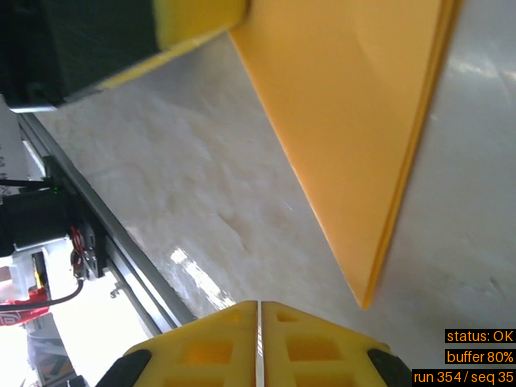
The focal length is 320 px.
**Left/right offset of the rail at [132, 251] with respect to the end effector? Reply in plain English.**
To line the gripper up with the rail at [132, 251], it needs to move 4in left.

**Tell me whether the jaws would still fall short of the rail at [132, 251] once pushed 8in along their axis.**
No

